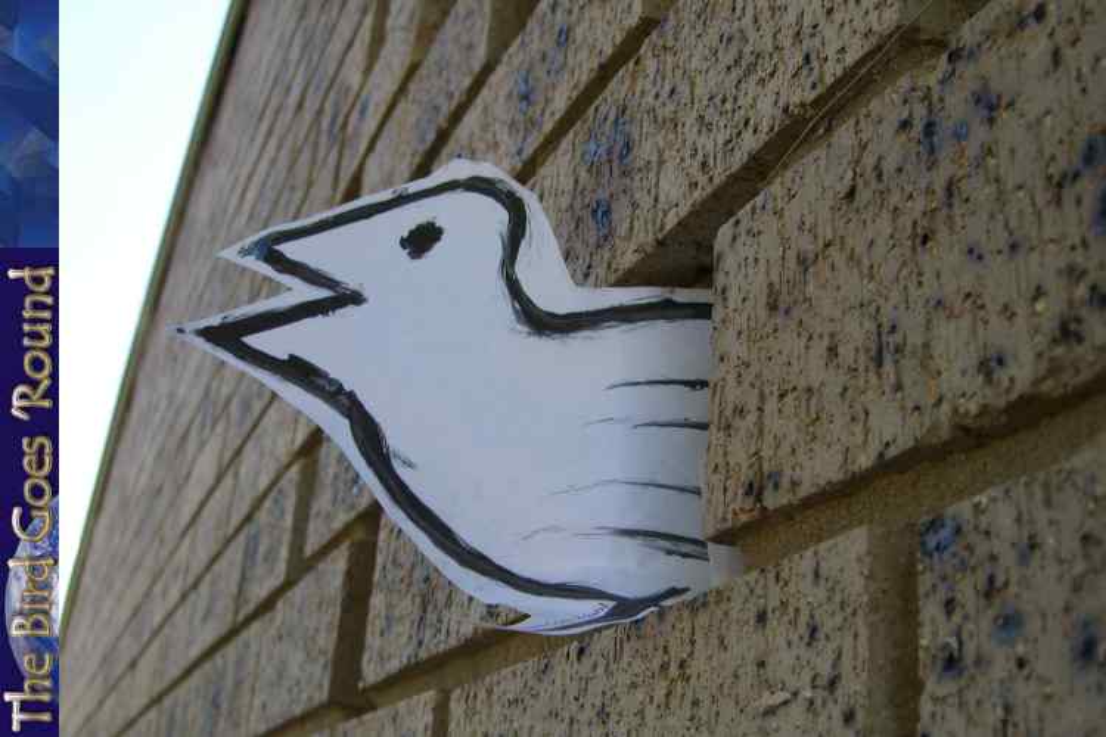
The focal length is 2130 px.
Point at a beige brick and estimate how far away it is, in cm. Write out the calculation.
Position in the image: (413, 609)
Edges: (385, 516), (418, 662)
Size in the image = √((418 − 385)² + (662 − 516)²) = 150 px
True size ≈ 7.2 cm
Depth = focal length × true size ÷ size in the image = 2130 × 7.2 ÷ 150 = 102.2 cm
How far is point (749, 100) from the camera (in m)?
0.768
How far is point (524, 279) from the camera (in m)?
0.789
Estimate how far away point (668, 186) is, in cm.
81.5
